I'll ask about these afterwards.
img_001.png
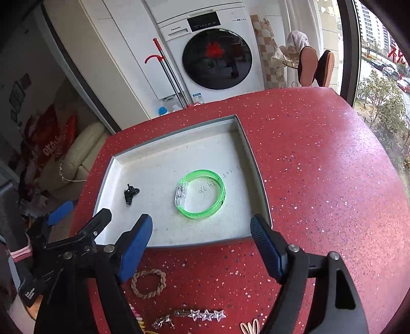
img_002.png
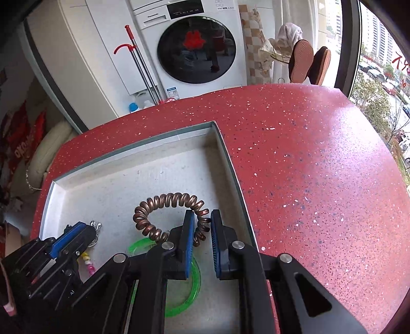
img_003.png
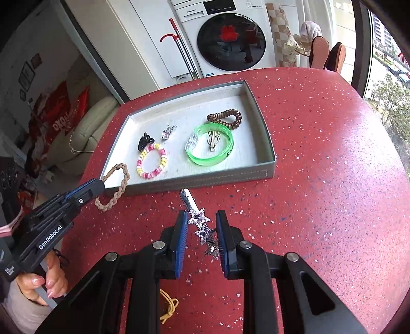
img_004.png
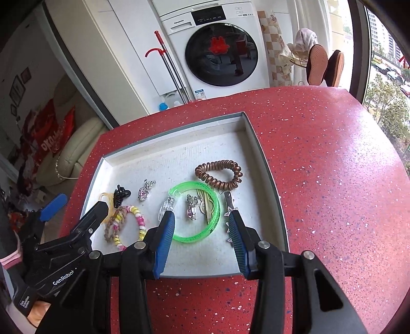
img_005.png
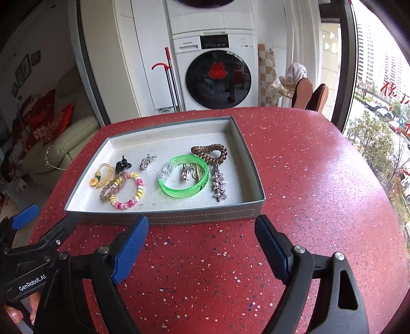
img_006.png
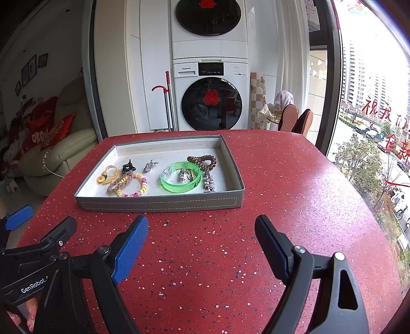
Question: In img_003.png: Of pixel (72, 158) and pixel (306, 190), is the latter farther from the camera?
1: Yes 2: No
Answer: 2

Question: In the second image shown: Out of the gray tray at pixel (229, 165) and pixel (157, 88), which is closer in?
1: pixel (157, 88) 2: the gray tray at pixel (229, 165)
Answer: 2

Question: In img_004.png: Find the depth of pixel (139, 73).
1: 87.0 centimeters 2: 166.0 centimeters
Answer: 1

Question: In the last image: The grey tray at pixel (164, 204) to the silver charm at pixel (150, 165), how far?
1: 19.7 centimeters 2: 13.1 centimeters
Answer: 2

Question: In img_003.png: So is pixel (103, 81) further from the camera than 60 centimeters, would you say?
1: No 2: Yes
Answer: 2

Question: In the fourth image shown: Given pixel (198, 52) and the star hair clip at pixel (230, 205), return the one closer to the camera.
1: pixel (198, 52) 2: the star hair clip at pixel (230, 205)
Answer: 2

